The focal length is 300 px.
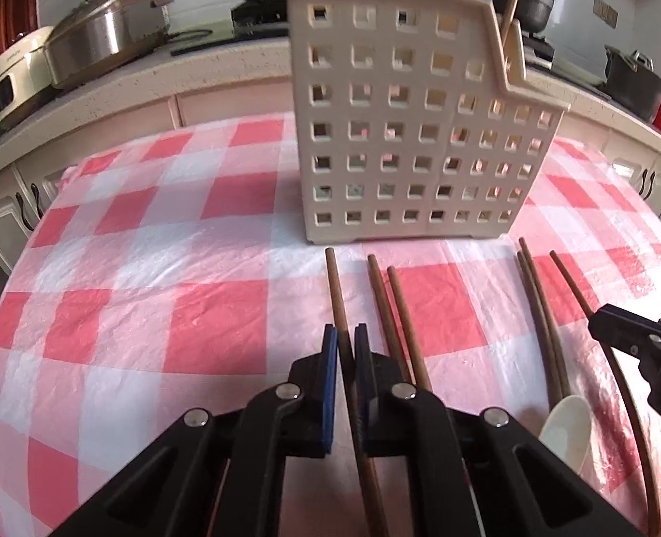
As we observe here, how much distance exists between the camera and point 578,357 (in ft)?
0.41

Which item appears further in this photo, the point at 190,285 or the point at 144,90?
the point at 144,90

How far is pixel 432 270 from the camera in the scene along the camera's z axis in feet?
0.56

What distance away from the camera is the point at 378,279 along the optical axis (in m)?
0.16

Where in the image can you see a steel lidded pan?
[101, 34]

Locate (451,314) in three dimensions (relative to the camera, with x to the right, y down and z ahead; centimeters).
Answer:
(6.6, 2.6, 15.2)

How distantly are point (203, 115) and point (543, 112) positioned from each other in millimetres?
359

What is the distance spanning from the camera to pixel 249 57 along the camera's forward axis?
0.25 meters

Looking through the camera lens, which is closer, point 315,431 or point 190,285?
point 315,431

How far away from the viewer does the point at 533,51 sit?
16.05 inches

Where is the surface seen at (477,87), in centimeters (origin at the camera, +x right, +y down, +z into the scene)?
(6.6, -8.2, 10.6)

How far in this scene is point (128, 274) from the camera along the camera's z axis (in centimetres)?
17.1

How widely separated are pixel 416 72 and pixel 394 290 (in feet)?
0.36

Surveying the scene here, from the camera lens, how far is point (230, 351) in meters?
0.14

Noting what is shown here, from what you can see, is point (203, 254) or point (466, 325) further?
point (203, 254)

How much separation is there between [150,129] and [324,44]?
339mm

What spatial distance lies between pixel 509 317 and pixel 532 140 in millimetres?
102

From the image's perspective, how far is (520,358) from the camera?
0.432ft
